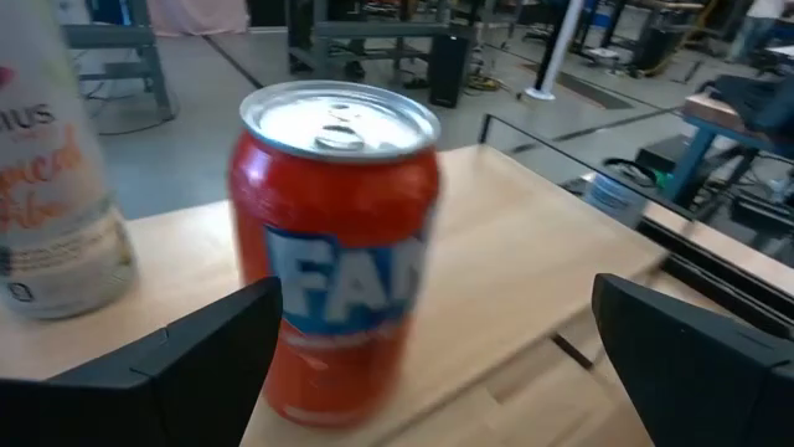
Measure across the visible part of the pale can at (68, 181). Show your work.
True span ≈ 12.0 cm
Endpoints: (68, 52), (68, 317)
Span in the image = 317 − 52 = 265 px
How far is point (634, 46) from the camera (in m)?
5.194
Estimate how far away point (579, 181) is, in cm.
65.2
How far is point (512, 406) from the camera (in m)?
0.345
